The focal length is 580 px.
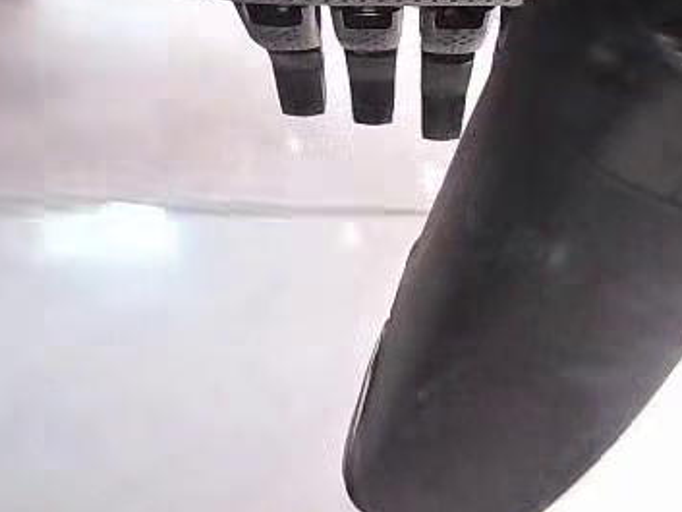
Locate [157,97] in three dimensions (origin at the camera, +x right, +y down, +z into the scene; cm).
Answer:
(-24.1, -21.3, 80.9)

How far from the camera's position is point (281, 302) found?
782mm

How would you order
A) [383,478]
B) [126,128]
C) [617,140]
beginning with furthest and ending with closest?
1. [126,128]
2. [383,478]
3. [617,140]

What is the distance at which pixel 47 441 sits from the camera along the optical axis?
0.683m

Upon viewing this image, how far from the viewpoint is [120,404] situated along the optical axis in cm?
71.2

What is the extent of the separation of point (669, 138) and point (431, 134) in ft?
0.415

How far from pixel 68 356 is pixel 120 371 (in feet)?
0.186

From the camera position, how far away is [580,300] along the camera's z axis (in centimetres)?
6.3

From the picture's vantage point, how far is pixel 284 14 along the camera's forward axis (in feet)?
0.427

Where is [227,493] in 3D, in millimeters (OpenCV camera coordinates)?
(-125, 268, 713)

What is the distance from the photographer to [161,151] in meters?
0.794

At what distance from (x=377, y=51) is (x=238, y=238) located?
646mm

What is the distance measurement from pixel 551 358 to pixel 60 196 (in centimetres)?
77.1

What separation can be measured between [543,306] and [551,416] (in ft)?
0.068

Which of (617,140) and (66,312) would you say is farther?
(66,312)

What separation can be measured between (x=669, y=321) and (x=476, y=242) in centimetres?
2.3

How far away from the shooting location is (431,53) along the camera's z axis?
143 mm

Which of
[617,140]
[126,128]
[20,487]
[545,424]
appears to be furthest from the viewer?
[126,128]

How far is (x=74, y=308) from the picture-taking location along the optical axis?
724 mm

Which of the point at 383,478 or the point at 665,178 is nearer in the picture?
the point at 665,178

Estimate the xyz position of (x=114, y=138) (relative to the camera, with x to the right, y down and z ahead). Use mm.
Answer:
(-283, -152, 783)

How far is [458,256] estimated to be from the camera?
0.071 meters

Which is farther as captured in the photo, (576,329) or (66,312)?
(66,312)
